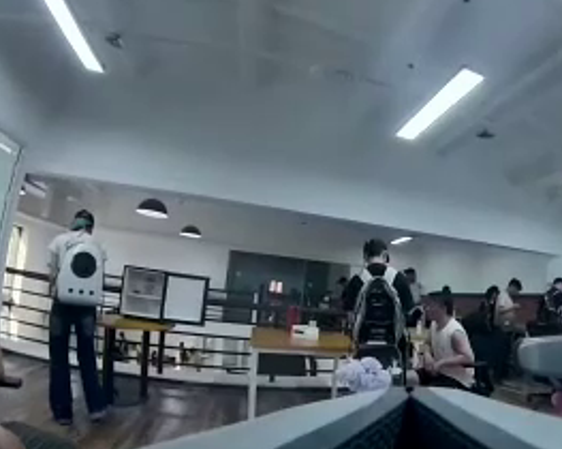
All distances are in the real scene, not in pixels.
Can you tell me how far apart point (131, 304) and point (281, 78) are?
9.658ft

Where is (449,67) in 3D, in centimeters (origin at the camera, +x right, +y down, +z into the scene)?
(165.6, -172.1, 290.6)

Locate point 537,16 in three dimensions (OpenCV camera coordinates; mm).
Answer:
(2011, -1899, 1905)

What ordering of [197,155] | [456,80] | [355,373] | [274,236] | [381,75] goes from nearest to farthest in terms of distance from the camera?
1. [355,373]
2. [456,80]
3. [381,75]
4. [197,155]
5. [274,236]

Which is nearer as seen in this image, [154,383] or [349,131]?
[154,383]

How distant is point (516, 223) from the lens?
4280 millimetres

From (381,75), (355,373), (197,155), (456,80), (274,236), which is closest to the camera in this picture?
(355,373)

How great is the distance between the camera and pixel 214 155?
403.6 cm

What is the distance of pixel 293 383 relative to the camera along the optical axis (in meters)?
3.89

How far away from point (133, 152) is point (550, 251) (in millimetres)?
6430

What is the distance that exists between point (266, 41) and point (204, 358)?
13.145 feet

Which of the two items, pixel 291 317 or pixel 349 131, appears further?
pixel 349 131

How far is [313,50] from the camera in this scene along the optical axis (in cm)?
340.1

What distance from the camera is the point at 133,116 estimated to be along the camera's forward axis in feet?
13.28

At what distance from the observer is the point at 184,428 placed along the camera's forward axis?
99.63 inches

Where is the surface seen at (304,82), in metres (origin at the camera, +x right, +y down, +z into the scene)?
(0.211, -1.737, 3.895)

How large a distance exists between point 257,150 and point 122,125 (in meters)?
1.67

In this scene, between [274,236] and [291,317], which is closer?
[291,317]

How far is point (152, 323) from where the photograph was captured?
121.51 inches

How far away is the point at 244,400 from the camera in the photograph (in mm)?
3319

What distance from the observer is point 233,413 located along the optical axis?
2934 mm

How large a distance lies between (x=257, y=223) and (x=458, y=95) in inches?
174.77

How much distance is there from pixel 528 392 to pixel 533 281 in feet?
8.61
